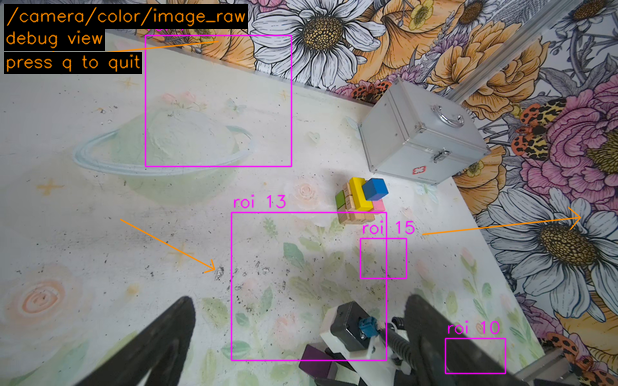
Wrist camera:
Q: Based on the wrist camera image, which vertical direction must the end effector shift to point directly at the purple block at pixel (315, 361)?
down
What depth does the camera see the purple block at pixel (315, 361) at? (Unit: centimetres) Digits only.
30.0
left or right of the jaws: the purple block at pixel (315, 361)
right
